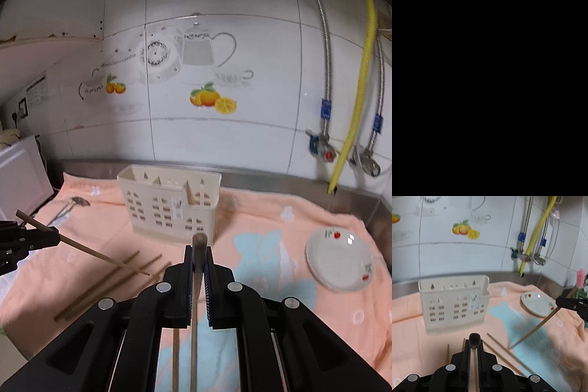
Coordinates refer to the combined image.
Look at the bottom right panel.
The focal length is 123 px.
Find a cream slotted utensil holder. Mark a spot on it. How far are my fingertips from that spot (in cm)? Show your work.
Where the fingertips would meet: pixel (473, 344), depth ~ 13.1 cm
Cream slotted utensil holder: pixel (454, 305), depth ~ 29.9 cm
Forward = object depth - fingertip depth = 29.9 - 13.1 = 16.8 cm
Right of the fingertips ~ -4.8 cm
Down from the fingertips ~ -5.2 cm
Total distance = sqrt(forward**2 + right**2 + down**2) = sqrt(16.8**2 + (-4.8)**2 + (-5.2)**2) = 18.2 cm
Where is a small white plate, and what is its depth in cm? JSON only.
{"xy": [537, 304], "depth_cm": 53.8}
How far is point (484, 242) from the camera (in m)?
0.387
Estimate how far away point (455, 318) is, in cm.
32.9
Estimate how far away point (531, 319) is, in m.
0.458
